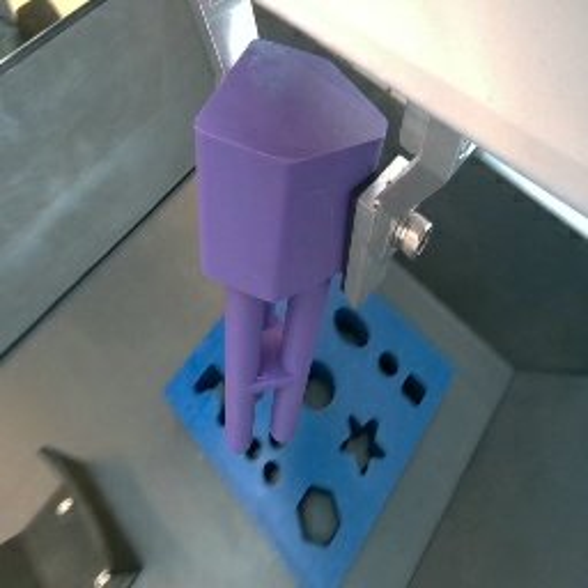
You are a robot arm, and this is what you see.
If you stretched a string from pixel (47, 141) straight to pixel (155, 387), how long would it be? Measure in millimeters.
288 millimeters
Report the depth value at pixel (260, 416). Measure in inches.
15.0 inches
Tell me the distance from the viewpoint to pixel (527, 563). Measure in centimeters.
30.7 centimeters
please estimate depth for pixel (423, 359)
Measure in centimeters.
39.5 centimeters
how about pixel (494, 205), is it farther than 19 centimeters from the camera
Yes
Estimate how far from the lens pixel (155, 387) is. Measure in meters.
0.448 meters
